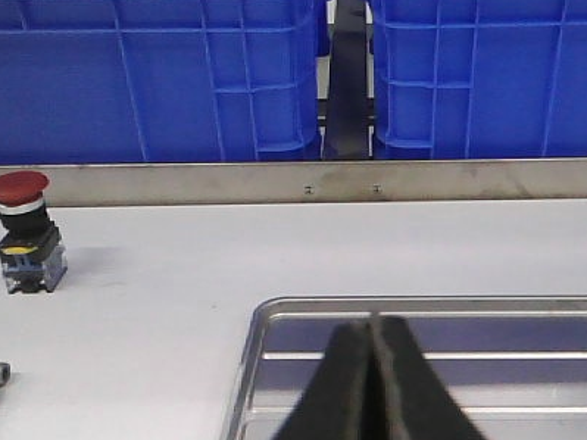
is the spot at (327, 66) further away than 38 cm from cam yes
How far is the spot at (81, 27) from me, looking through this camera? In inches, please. 21.3
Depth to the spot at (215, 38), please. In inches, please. 21.0
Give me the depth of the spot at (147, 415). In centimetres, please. 38.9
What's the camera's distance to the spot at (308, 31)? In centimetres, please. 53.9
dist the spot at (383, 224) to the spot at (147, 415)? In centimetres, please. 23.9
